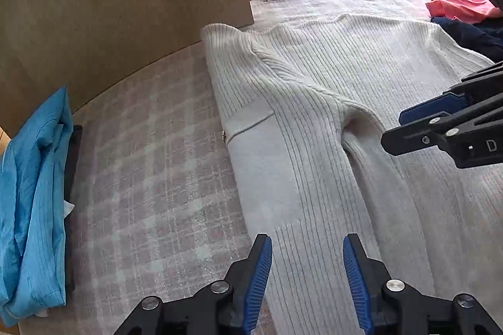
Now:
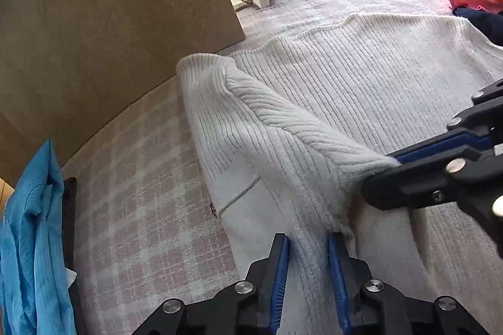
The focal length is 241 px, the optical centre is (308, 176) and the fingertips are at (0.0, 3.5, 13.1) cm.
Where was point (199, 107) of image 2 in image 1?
[224, 60]
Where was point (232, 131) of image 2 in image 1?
[256, 79]
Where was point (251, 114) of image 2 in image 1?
[272, 72]
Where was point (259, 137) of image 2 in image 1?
[283, 86]
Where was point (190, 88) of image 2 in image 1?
[215, 45]
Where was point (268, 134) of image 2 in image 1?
[289, 86]
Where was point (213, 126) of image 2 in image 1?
[237, 75]
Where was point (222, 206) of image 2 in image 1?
[236, 131]
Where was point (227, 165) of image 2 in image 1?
[248, 102]
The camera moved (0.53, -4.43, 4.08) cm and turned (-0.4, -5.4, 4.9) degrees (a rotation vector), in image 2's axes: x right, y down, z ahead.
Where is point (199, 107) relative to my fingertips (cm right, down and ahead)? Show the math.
Same point in image 1: (224, 60)
Lens distortion: too large to triangulate
Depth: about 15.6 cm
Right of the camera: about -7.9 cm
Down from the camera: about -5.0 cm
From the fingertips = (right, down, depth) - fingertips = (-7.9, -5.0, 15.6) - (0.0, 3.5, 13.1) = (-7.9, -8.5, 2.5) cm
If I closed now, would that point be between the fingertips? no
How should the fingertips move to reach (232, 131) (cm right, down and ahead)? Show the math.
Same point in image 1: (256, 79)
Lens distortion: too large to triangulate
Depth: about 13.8 cm
Right of the camera: about -4.6 cm
Down from the camera: about -2.7 cm
From the fingertips = (right, down, depth) - fingertips = (-4.6, -2.7, 13.8) - (0.0, 3.5, 13.1) = (-4.6, -6.2, 0.7) cm
If I closed now, would that point be between the fingertips? no
